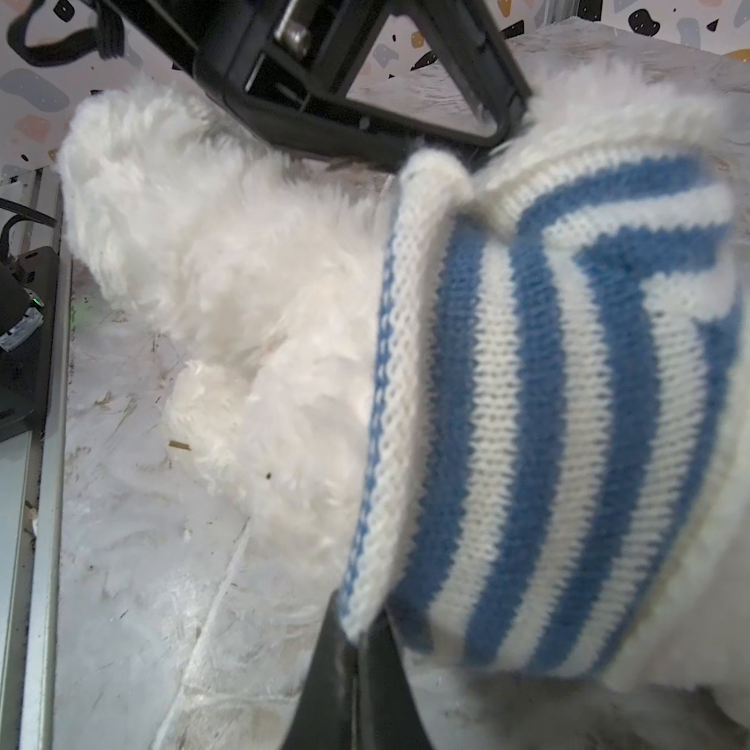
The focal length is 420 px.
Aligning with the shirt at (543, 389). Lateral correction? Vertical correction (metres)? 0.032 m right and 0.053 m up to line up with the shirt at (543, 389).
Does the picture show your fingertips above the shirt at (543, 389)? No.
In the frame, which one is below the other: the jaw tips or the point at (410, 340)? In the frame, the jaw tips are below the point at (410, 340).
